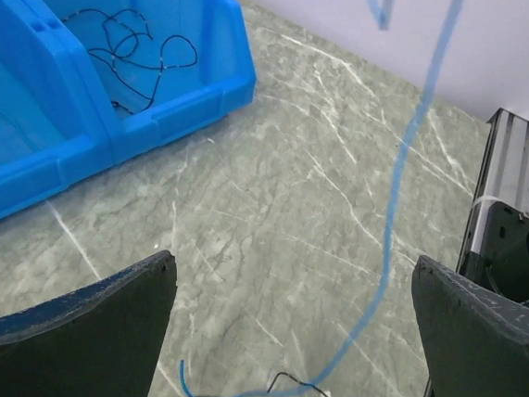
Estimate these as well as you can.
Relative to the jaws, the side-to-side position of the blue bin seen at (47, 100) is 22.2 cm to the left.
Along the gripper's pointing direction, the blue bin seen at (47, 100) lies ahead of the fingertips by 20.8 cm.
